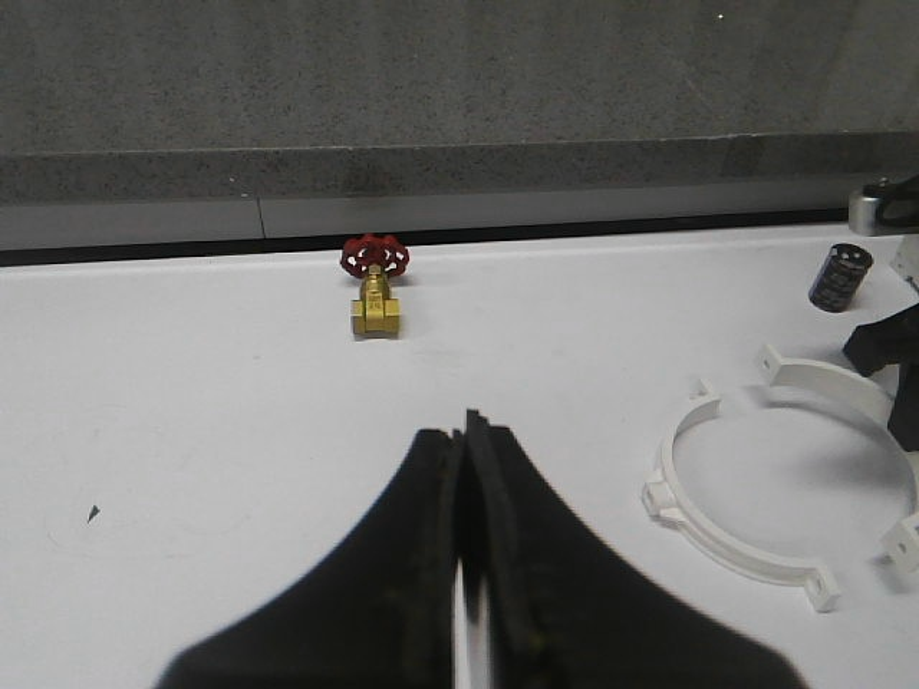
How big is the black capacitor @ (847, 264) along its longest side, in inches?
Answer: Estimated 2.1 in.
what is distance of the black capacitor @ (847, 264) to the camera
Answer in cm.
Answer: 51.4 cm, roughly.
